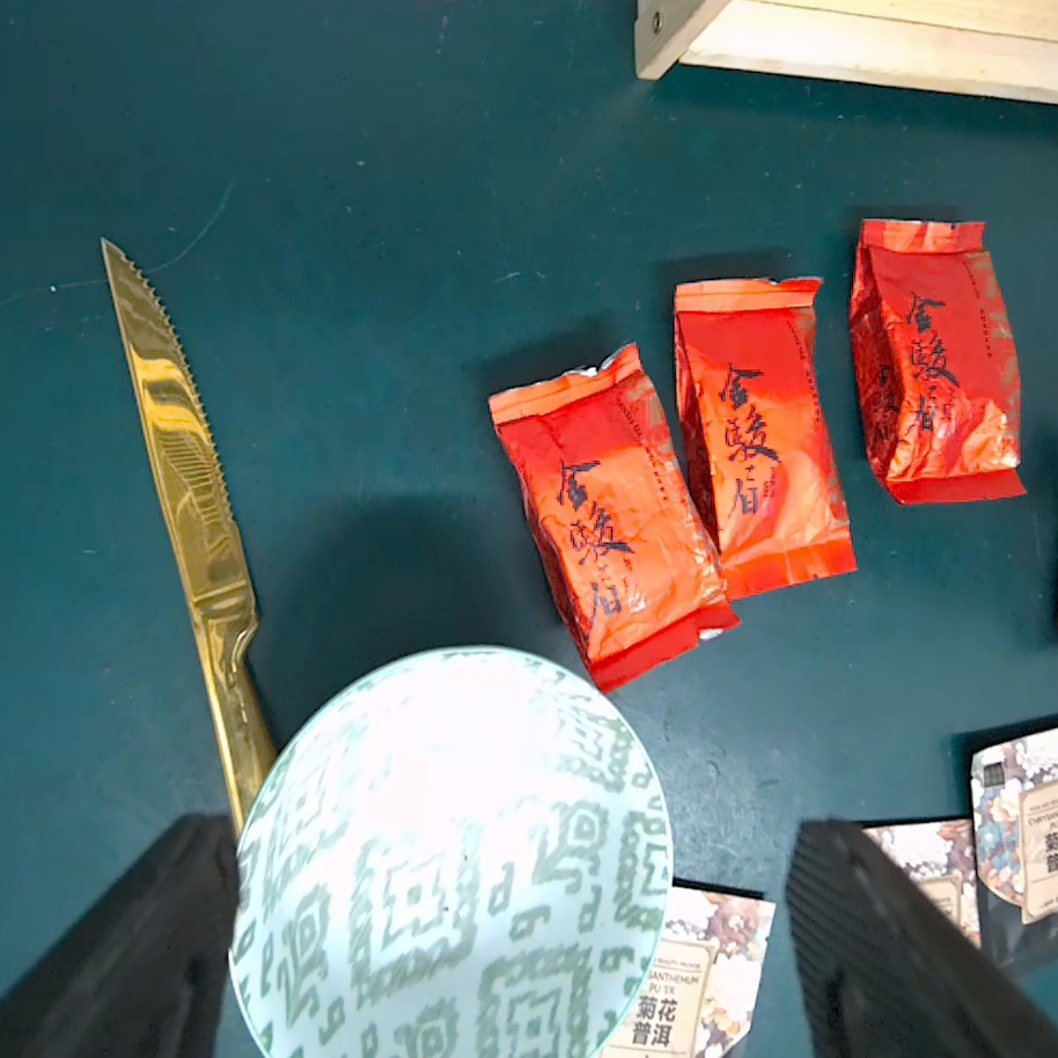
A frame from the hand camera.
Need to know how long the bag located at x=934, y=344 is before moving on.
Roughly 0.099 m.
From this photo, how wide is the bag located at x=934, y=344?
0.057 m wide.
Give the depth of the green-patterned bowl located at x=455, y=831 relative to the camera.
0.249 m from the camera.
